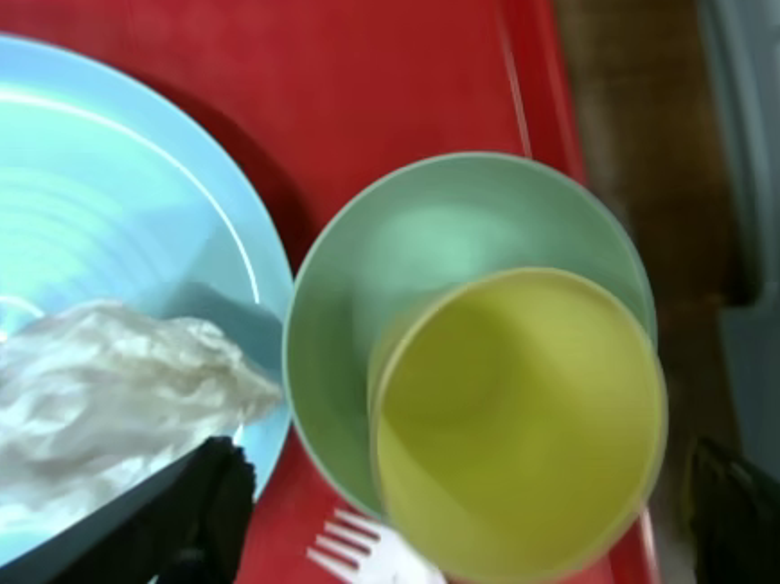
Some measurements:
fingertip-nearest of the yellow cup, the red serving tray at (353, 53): the yellow cup
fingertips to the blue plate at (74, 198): 16.6 centimeters
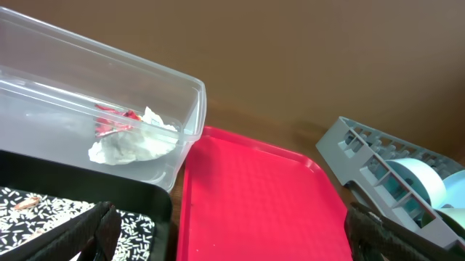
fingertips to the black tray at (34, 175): 24.3 centimeters
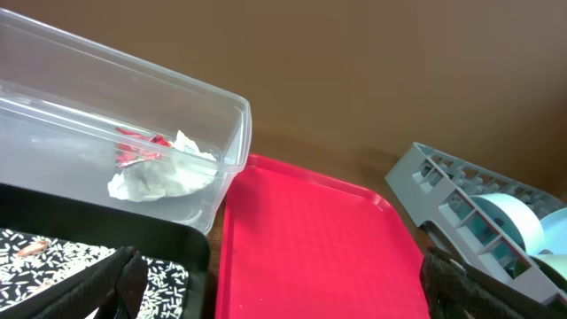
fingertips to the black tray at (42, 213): 24.3 centimeters
